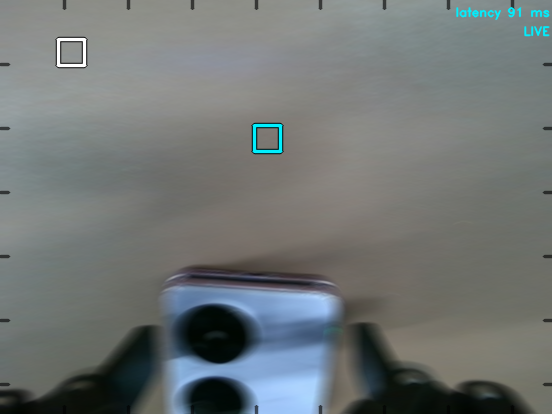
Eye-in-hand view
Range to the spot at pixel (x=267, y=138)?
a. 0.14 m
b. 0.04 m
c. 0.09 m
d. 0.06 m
a. 0.14 m
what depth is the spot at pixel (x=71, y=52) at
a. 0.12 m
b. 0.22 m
a. 0.12 m
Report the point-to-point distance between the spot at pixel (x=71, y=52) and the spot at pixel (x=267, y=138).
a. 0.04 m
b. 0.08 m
b. 0.08 m
